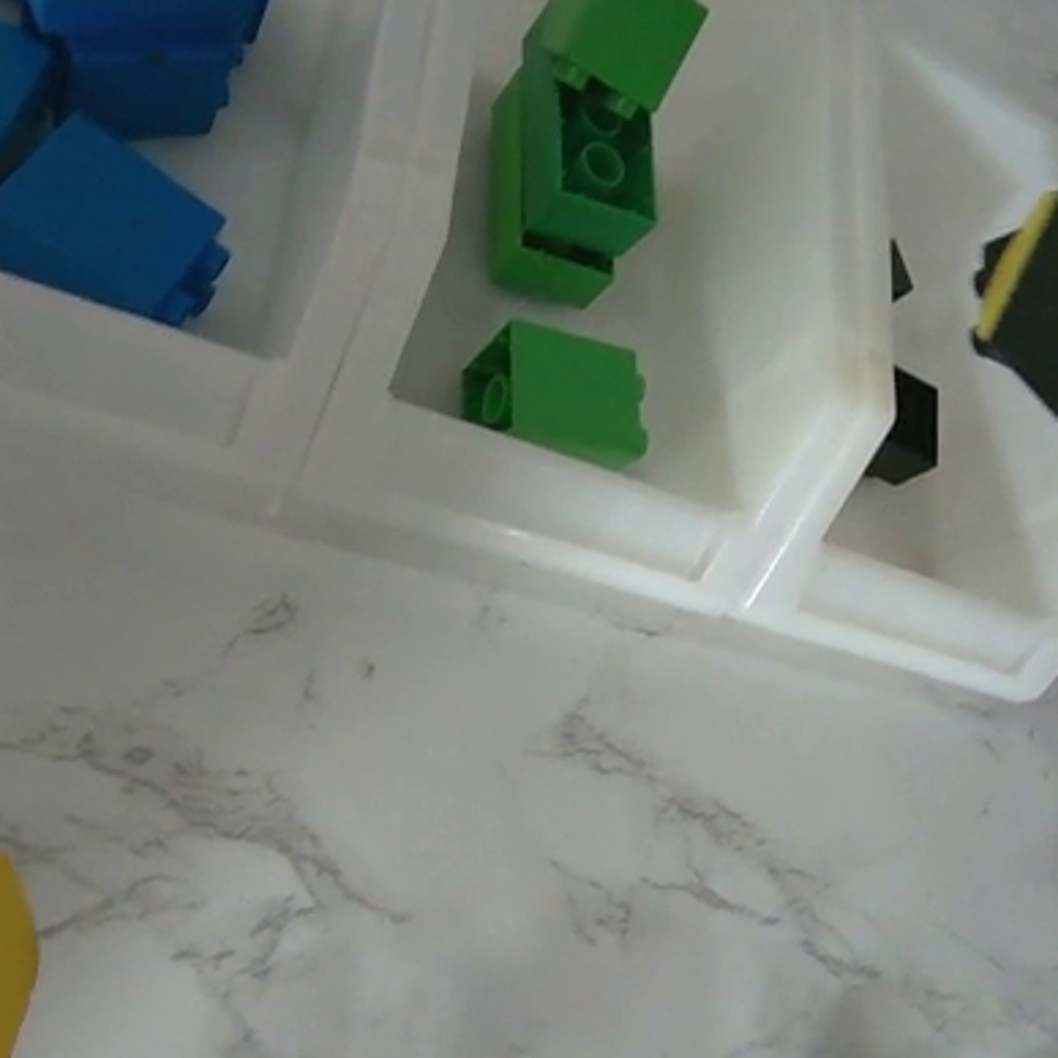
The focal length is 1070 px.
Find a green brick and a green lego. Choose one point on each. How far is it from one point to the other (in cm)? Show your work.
Green brick: pixel (587, 151), depth ≈ 28.8 cm
Green lego: pixel (554, 388), depth ≈ 27.4 cm
Offset in the image plane ≈ 6.8 cm
Depth offset = 28.8 - 27.4 = 1.4 cm
Straight-line distance = √(offset in the image plane² + depth offset²) = √(6.8² + 1.4²) = 6.9 cm
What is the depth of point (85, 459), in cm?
24.7
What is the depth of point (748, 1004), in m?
0.291
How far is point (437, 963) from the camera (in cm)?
25.3
